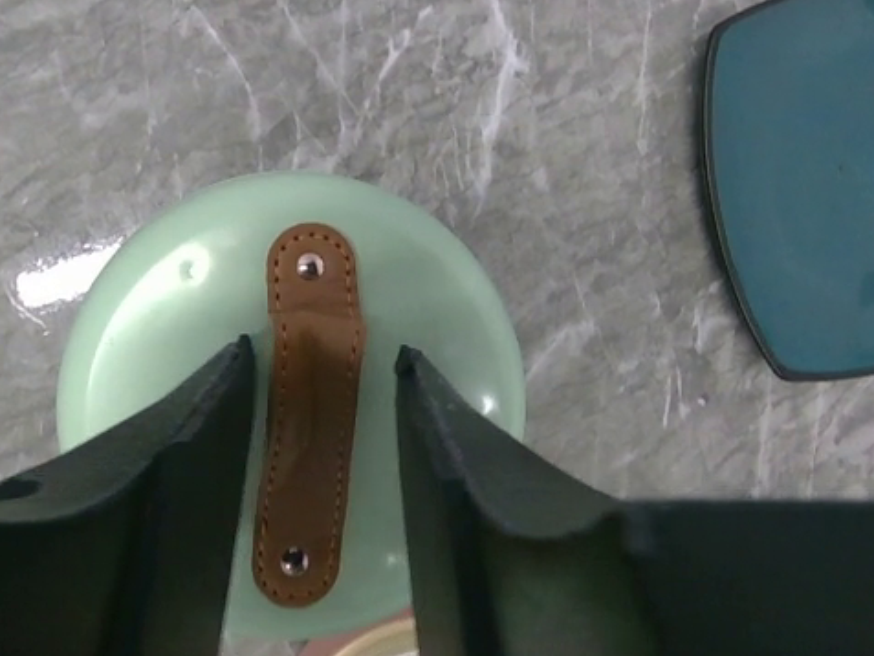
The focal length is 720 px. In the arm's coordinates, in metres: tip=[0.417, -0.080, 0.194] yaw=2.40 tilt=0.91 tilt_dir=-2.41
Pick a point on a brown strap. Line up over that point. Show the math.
Brown strap: at (312, 294)
Where the gripper would land: (323, 359)
Offset right in the picture ≈ -0.002 m
Offset up in the picture ≈ 0.014 m
Picture right, in the arm's axes = (cos(yaw), sin(yaw)) = (cos(2.40), sin(2.40)) = (-0.737, 0.675)
Picture up, in the arm's axes = (-sin(yaw), cos(yaw)) = (-0.675, -0.737)
Move = offset right * picture right + offset up * picture up = -0.002 * (-0.737, 0.675) + 0.014 * (-0.675, -0.737) = (-0.008, -0.012) m
Goal = tip + move = (0.417, -0.080) + (-0.008, -0.012) = (0.409, -0.092) m
Length of the move = sqrt((-0.008)^2 + (-0.012)^2) = 0.014 m
Lined up before the move (within 0.02 m)? 0.014 < 0.02, so yes
